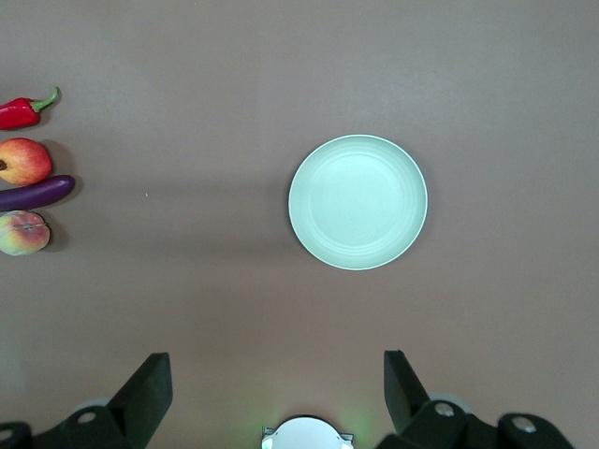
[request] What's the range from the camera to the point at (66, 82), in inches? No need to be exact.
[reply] approx. 24 in
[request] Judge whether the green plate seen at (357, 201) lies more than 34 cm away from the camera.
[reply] yes
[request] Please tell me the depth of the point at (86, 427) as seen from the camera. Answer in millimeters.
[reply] approx. 99 mm
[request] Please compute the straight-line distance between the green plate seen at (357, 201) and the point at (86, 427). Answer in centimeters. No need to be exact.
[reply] approx. 54 cm
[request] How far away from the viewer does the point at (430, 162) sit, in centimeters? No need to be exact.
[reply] approx. 59 cm
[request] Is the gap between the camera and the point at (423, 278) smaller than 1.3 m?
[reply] yes
